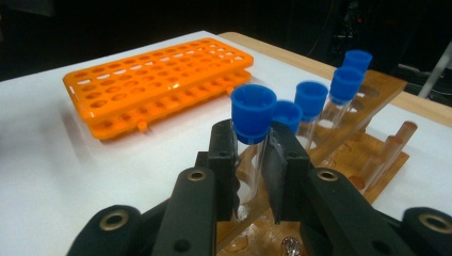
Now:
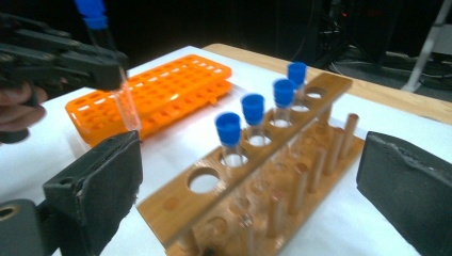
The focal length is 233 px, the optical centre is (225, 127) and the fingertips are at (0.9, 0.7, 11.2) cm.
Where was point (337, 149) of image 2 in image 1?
[389, 161]
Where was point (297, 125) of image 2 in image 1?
[350, 127]
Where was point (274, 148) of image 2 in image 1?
[325, 152]
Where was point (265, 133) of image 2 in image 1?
[313, 135]
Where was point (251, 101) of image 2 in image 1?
[311, 90]
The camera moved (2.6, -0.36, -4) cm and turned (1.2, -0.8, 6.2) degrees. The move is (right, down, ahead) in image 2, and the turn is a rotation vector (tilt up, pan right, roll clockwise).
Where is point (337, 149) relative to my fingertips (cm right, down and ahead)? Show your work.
Same point in image 1: (389, 161)
Lens distortion: small
Without the rotation = (389, 161) rotated by (-1.2, 0.8, -6.2) degrees = (397, 148)
Disparity in x = 397 - 337 = 60 px
Pixels from centre = 397 - 225 = 172 px
Depth = (focal length * move right - pixels from centre * move ahead) / disparity = (233 * 2.6 - 172 * (-4)) / 60 = (605.8 - (-688)) / 60 = 1293.8 / 60 = 21.6 cm
Right of the camera = (x - centre x) * depth / focal length = (337 - 225) * 21.6 / 233 = 10.4 cm
Down from the camera = (y - centre y) * depth / focal length = (149 - 127) * 21.6 / 233 = 2.0 cm
From the fingertips = (right, down, depth) - fingertips = (10.4, 2.0, 21.6) - (0.9, 0.7, 11.2) = (9.5, 1.3, 10.4) cm
Between the fingers? no
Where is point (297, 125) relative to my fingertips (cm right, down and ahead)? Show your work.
Same point in image 1: (350, 127)
Lens distortion: small
Without the rotation = (350, 127) rotated by (-1.2, 0.8, -6.2) degrees = (354, 118)
Disparity in x = 354 - 297 = 57 px
Pixels from centre = 354 - 225 = 129 px
Depth = (focal length * move right - pixels from centre * move ahead) / disparity = (233 * 2.6 - 129 * (-4)) / 57 = (605.8 - (-516)) / 57 = 1121.8 / 57 = 19.7 cm
Right of the camera = (x - centre x) * depth / focal length = (297 - 225) * 19.7 / 233 = 6.1 cm
Down from the camera = (y - centre y) * depth / focal length = (125 - 127) * 19.7 / 233 = -0.2 cm
From the fingertips = (right, down, depth) - fingertips = (6.1, -0.2, 19.7) - (0.9, 0.7, 11.2) = (5.2, -0.9, 8.5) cm
Between the fingers? no
